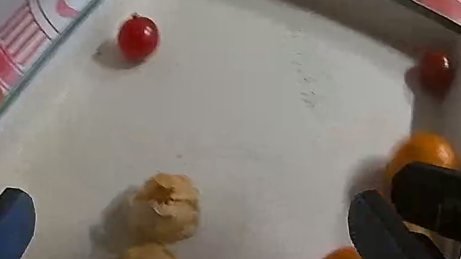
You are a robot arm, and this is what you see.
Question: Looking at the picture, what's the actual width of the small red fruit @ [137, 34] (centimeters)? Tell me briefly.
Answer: Edge to edge, the small red fruit @ [137, 34] spans 2.4 cm.

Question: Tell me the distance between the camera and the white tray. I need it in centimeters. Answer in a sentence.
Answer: The white tray appears at a camera distance of 20.3 cm.

